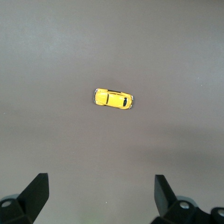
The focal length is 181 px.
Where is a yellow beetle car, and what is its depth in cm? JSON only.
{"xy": [112, 99], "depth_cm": 50.2}
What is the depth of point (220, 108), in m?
0.532
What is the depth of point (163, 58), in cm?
51.0
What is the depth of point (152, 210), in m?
0.605
